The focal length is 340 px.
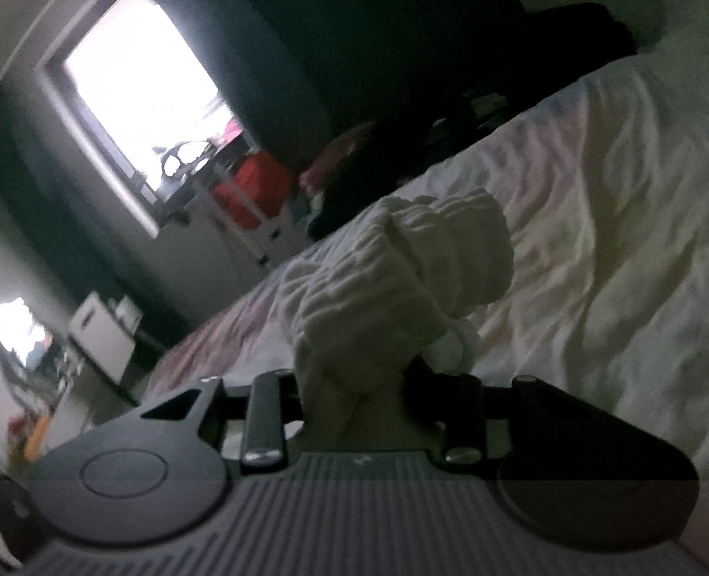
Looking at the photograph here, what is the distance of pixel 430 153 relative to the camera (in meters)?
1.070

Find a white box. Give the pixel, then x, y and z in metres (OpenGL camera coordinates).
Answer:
[105,340], at (-1.151, -0.250, -1.272)

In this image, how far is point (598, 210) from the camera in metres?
0.332

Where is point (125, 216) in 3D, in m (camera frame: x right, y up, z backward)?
(-1.304, 0.396, -1.607)

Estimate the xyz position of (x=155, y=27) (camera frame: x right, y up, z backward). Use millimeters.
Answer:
(-1092, 1381, -1208)

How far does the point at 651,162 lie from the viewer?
12.27 inches

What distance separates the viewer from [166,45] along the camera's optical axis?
128.2 centimetres

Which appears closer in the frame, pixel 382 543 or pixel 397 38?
pixel 382 543

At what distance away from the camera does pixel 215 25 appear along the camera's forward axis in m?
1.116

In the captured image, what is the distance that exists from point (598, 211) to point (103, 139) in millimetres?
2213

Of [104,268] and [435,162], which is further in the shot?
[104,268]

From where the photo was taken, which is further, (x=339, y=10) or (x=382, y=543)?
(x=339, y=10)

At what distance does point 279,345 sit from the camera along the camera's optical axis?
1.799 ft

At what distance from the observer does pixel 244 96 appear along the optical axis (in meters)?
1.314

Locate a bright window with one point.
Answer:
[142, 105]

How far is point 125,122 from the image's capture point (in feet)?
4.823

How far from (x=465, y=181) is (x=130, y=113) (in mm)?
1887

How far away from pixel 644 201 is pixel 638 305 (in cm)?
16.4

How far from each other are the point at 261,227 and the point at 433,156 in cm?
75.4
